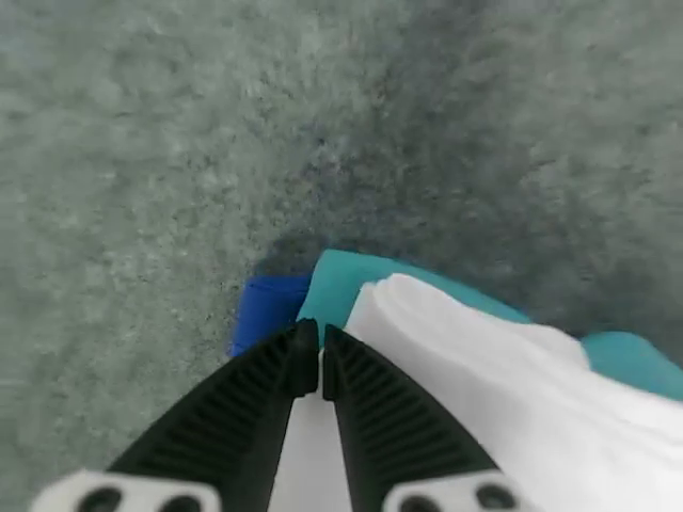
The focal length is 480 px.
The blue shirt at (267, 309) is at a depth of 5 in.
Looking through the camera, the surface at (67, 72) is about 6 in away.
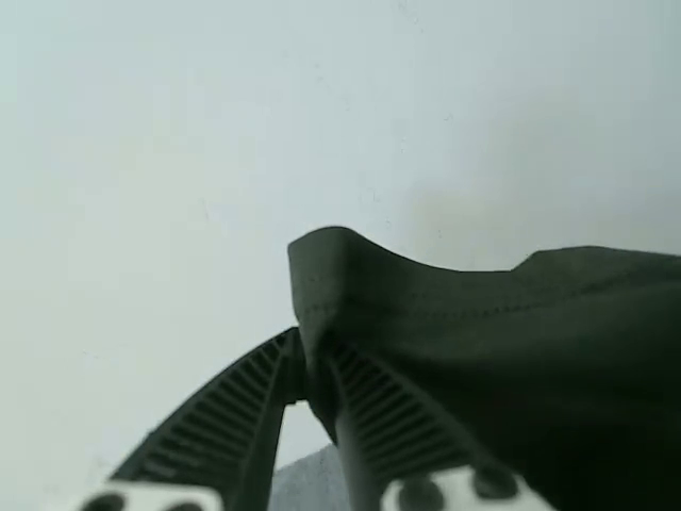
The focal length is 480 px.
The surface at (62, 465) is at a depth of 13 in.
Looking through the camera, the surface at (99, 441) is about 13 in away.
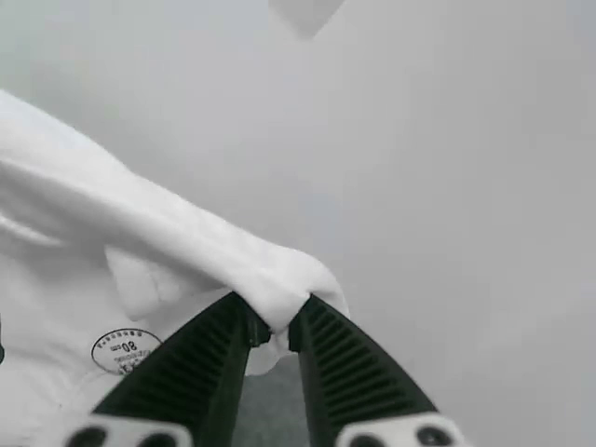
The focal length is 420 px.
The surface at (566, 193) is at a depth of 20 in.
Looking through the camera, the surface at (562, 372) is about 24 in away.
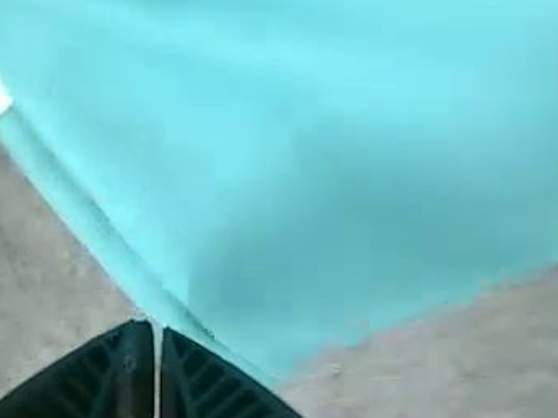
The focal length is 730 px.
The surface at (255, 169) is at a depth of 7 in.
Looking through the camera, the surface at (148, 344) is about 5 in away.
